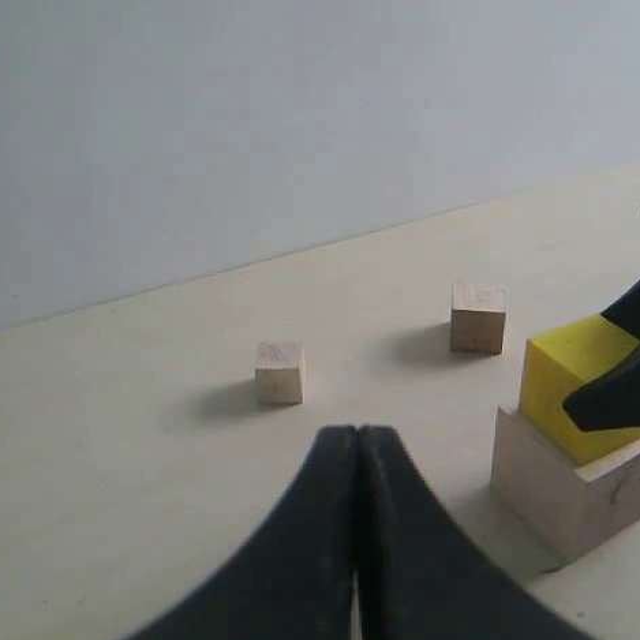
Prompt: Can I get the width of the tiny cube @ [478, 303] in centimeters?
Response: 5.0 centimeters.

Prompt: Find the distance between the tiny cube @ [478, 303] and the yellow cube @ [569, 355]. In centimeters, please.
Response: 21.6 centimeters.

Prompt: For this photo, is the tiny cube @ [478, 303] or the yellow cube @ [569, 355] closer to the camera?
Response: The yellow cube.

